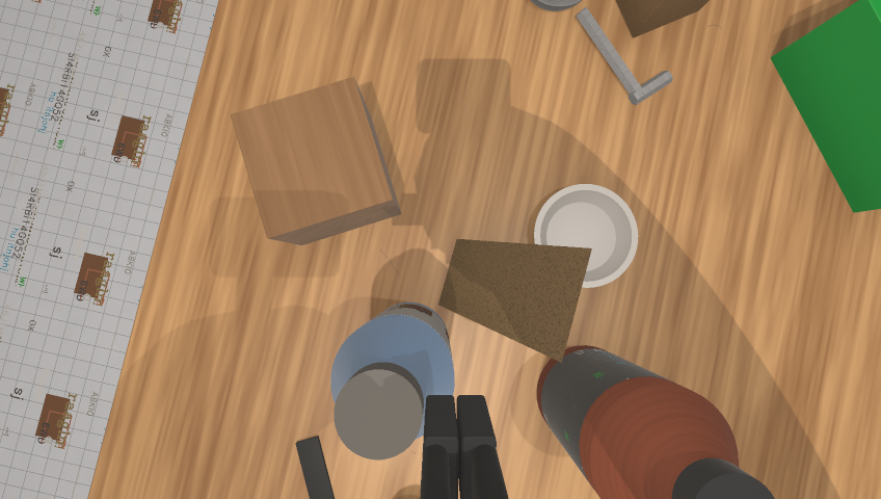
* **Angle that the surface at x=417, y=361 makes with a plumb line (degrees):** 24°
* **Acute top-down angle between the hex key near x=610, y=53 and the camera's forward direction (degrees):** 38°
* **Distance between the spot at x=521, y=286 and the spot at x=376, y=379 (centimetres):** 9.8 centimeters
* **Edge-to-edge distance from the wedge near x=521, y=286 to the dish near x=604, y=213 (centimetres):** 0.5 centimeters
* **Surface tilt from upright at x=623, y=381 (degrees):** 0°
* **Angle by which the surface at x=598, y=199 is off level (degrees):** 57°
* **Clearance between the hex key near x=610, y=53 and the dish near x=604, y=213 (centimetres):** 6.7 centimeters
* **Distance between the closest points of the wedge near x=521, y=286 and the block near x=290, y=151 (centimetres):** 4.2 centimeters
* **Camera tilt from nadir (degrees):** 3°
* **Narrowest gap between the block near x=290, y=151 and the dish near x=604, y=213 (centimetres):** 9.0 centimeters
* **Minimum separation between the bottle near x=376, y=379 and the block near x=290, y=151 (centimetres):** 5.8 centimeters
